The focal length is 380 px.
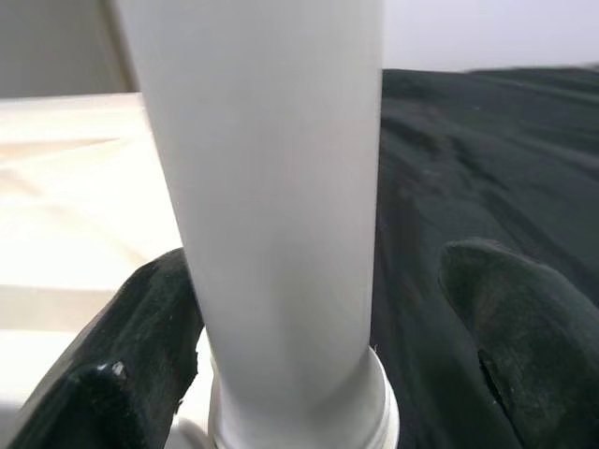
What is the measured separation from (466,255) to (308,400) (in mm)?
48

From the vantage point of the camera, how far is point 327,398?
7.3 cm

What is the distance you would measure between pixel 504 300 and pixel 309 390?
0.132ft

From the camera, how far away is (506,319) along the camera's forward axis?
69 millimetres

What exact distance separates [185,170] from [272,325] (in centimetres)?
2.9

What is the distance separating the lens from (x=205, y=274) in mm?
63

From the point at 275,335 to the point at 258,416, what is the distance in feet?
0.078

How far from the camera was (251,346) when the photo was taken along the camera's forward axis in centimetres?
6.7

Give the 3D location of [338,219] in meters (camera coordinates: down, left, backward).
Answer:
(0.000, -0.006, -0.061)

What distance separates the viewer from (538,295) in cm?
6.5

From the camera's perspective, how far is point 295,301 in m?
0.062

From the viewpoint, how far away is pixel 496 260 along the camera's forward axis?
0.257ft

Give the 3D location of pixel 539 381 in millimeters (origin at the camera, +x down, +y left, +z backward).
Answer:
(27, -39, -62)

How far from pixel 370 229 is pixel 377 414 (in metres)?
0.042

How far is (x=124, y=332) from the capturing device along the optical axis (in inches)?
2.41

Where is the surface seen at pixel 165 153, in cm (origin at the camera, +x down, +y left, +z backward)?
(-1.0, 2.0, -5.7)

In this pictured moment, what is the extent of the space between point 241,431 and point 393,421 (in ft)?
0.140

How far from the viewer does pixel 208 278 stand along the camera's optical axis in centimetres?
6.3
